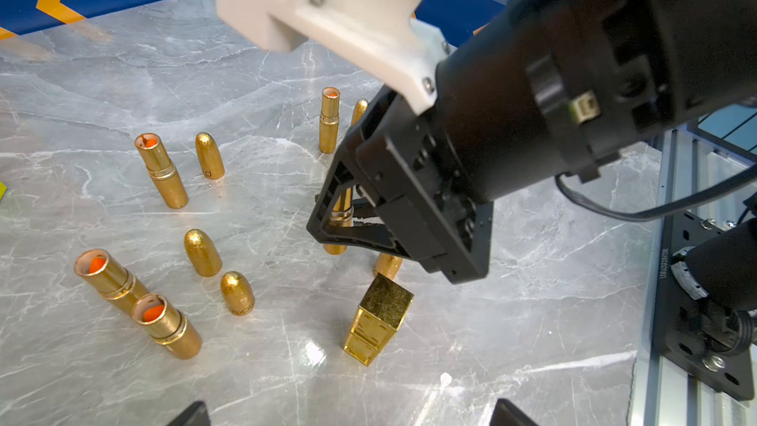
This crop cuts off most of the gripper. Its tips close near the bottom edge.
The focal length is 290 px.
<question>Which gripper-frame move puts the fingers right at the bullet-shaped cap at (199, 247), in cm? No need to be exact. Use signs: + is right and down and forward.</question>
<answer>-10, 0, 12</answer>
